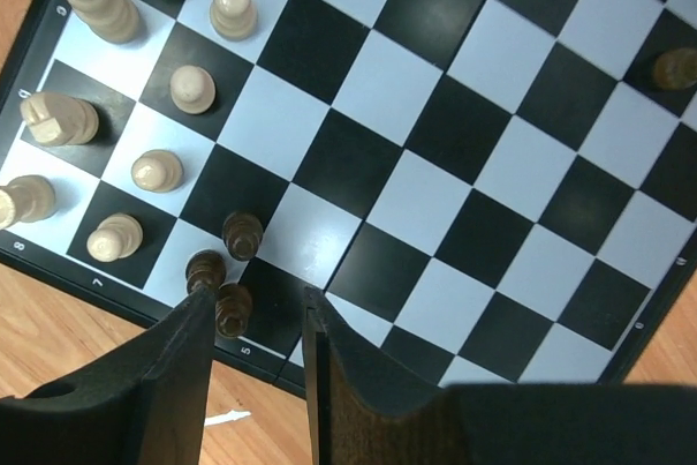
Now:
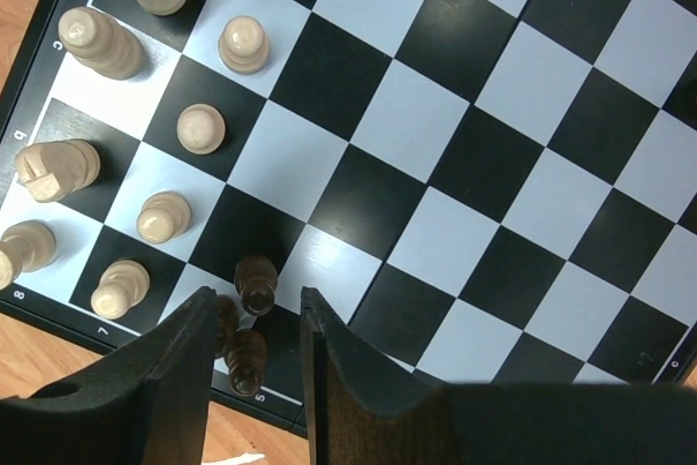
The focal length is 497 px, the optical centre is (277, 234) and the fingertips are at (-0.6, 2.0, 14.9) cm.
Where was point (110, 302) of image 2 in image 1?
[105, 245]
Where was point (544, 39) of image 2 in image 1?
[511, 14]
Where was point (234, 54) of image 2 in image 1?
[223, 16]
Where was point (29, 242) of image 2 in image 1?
[30, 192]
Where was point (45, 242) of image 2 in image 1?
[45, 194]
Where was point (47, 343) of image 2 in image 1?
[44, 298]
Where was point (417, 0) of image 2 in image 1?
out of view
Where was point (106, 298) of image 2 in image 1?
[102, 241]
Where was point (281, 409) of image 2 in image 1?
[265, 362]
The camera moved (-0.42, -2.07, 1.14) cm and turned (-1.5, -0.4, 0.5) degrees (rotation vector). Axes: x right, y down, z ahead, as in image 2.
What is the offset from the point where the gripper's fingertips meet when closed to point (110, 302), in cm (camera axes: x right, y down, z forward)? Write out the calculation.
Match in image 1: (105, 245)
Lens distortion: small
Corrected for the turn = (105, 245) rotated by (1.5, 0.4, -0.5) degrees = (109, 233)
Shift in y = 233 - 302 = -69 px
Pixels from centre = 233 - 234 = -1 px
Depth = (focal length * move down - pixels from centre * move ahead) / shift = (497 * (-2.07) - (-1) * 1.14) / (-69) = (-1028.79 - (-1.14)) / (-69) = -1027.65 / (-69) = 14.9 cm
Right of the camera = (x - centre x) * depth / focal length = (110 - 277) * 14.9 / 497 = -5.0 cm
Down from the camera = (y - centre y) * depth / focal length = (302 - 234) * 14.9 / 497 = 2.0 cm
From the fingertips = (right, down, depth) - fingertips = (-5.0, 2.0, 14.9) - (-0.6, 2.0, 14.9) = (-4.4, 0.0, 0.0) cm
Would the fingertips close on that exact spot? maybe
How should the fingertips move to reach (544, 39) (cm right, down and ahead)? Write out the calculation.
Match in image 1: (511, 14)
Lens distortion: small
Corrected for the turn = (511, 14) rotated by (1.5, 0.4, -0.5) degrees = (516, -5)
Shift in y = -5 - 39 = -44 px
Pixels from centre = -5 - 234 = -239 px
Depth = (focal length * move down - pixels from centre * move ahead) / shift = (497 * (-2.07) - (-239) * 1.14) / (-44) = (-1028.79 - (-272.46)) / (-44) = -756.33 / (-44) = 17.2 cm
Right of the camera = (x - centre x) * depth / focal length = (544 - 277) * 17.2 / 497 = 9.2 cm
Down from the camera = (y - centre y) * depth / focal length = (39 - 234) * 17.2 / 497 = -6.7 cm
From the fingertips = (right, down, depth) - fingertips = (9.2, -6.7, 17.2) - (-0.6, 2.0, 14.9) = (9.8, -8.7, 2.3) cm
Would the fingertips close on that exact spot? no
